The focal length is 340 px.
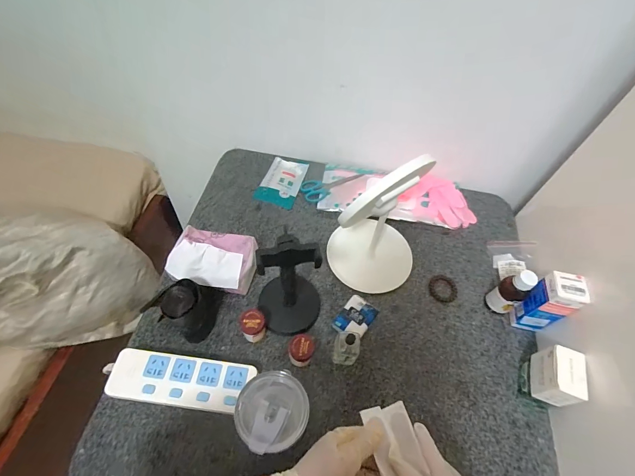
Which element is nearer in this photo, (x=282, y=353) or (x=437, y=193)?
(x=282, y=353)

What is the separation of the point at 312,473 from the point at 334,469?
0.023 meters

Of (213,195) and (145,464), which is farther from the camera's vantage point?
(213,195)

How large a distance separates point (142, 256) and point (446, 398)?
0.810 meters

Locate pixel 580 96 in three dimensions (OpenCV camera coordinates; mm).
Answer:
(497, -268, 639)

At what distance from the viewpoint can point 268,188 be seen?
0.769 metres

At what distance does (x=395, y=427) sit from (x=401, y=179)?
12.92 inches

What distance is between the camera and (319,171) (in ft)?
2.661

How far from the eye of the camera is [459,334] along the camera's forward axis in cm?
61.9

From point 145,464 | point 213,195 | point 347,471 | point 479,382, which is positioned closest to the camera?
point 347,471

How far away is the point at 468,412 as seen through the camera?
54.6 centimetres

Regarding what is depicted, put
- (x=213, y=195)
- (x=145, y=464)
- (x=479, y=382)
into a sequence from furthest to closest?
(x=213, y=195)
(x=479, y=382)
(x=145, y=464)

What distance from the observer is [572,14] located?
0.585 m

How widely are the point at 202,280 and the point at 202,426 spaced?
0.222 metres

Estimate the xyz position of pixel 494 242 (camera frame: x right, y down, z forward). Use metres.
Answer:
(0.386, 0.009, 0.738)

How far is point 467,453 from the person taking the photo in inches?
20.14

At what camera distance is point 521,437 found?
0.527 m

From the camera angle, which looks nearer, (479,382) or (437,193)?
(479,382)

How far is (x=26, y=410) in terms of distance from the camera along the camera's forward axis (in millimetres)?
731

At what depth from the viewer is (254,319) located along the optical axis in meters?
0.553

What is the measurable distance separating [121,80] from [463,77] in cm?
84.8

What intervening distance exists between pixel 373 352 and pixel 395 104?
585 millimetres

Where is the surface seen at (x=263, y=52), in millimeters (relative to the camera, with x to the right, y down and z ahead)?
(-136, -472, 860)
